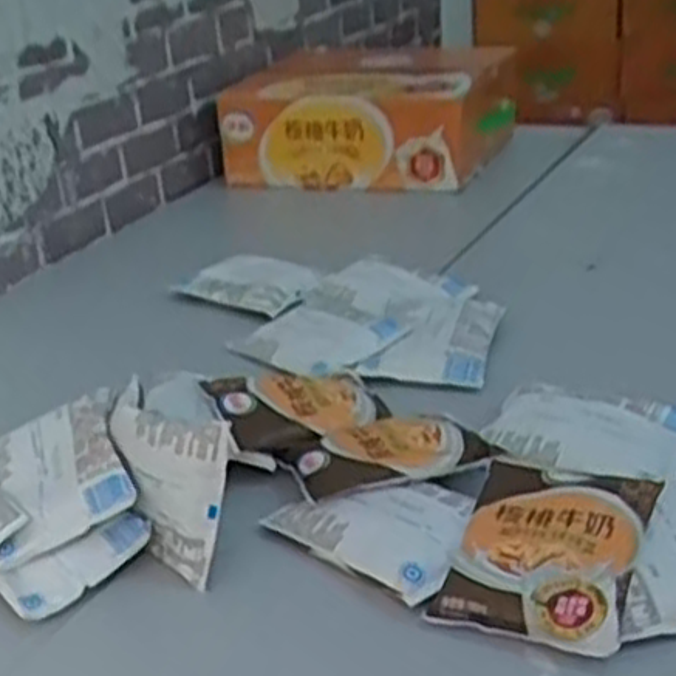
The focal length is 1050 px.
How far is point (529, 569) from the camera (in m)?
0.554
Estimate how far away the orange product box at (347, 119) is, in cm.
129.2
